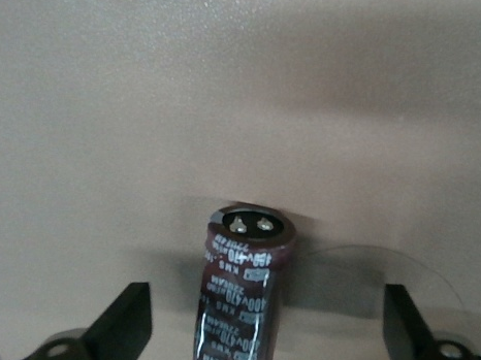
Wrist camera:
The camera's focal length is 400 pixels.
[request] in my own camera frame should I move up or down so I'm pointing straight at the capacitor seen at <239, 301>
Answer in a sentence.
[reply] As shown by the wrist cam, the gripper reaches the capacitor seen at <239, 301> in aim by moving up.
[request] Q: lateral offset of the capacitor seen at <239, 301> from the end effector's fingertips. Answer in a sentence.
[reply] The horizontal offset in the image from the tool tip to the capacitor seen at <239, 301> is 0.7 centimetres to the left.
